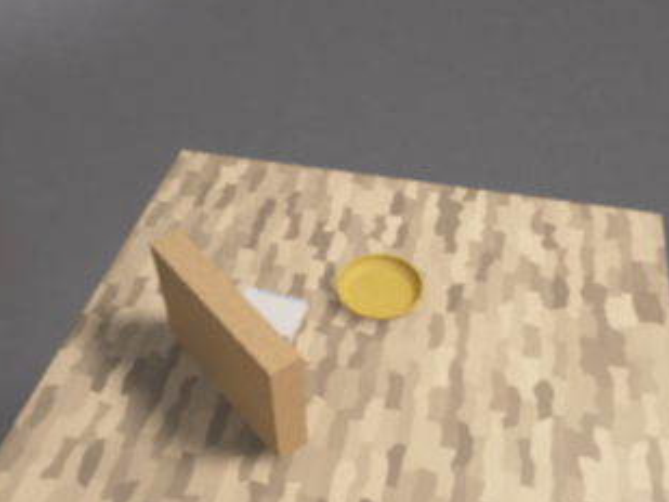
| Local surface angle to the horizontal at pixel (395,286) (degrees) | 1° |
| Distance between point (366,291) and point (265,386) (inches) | 9 inches |
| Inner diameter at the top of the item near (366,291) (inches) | 3 inches |
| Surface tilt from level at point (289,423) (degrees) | 90° |
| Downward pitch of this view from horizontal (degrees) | 44° |
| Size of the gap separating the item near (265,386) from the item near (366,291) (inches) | 5 inches |
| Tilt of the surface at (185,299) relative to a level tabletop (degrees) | 89° |
